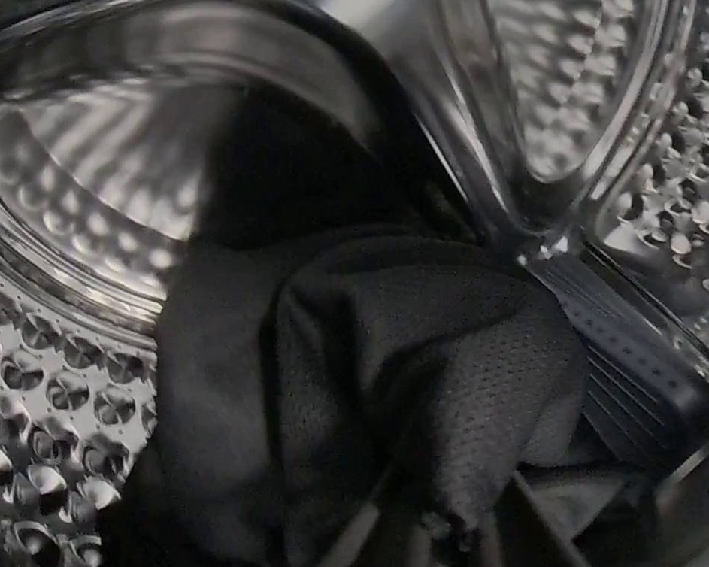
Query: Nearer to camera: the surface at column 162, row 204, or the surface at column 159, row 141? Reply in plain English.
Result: Comparing the surface at column 162, row 204 and the surface at column 159, row 141, the smaller distance from the camera belongs to the surface at column 159, row 141.
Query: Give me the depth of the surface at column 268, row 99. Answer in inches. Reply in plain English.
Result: The surface at column 268, row 99 lies at roughly 6.9 inches from the camera.
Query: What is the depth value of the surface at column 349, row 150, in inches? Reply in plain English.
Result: The distance between the lens and the surface at column 349, row 150 is 7.8 inches.
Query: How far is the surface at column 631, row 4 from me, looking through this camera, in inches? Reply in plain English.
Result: The camera sees the surface at column 631, row 4 at a depth of 7.0 inches.
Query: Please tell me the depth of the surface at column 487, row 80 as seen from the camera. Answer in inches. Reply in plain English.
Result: The depth at the surface at column 487, row 80 is 7.1 inches.
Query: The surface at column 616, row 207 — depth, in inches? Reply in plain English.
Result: The image puts the surface at column 616, row 207 at a depth of 9.9 inches.
